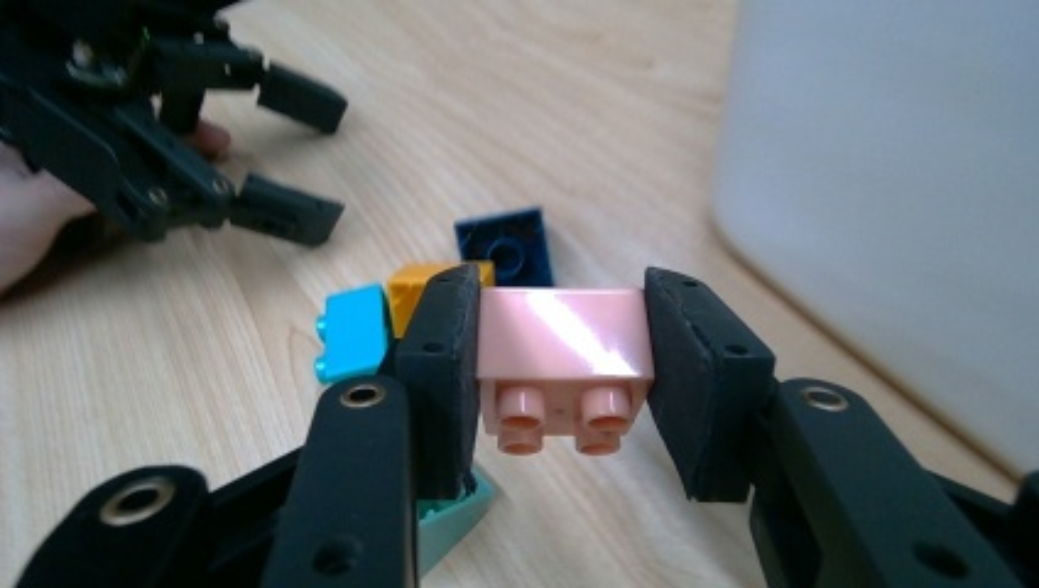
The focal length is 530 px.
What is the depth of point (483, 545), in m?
0.153
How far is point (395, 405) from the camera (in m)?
0.070
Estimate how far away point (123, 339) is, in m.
0.218
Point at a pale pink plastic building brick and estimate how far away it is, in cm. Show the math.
Location: (564, 356)
Edge pixels: (566, 290), (566, 434)
Span in the image = 434 - 290 = 144 px
True span ≈ 2.9 cm
Distance from the camera = focal length × true span / span in the image = 530 × 2.9 / 144 = 10.7 cm
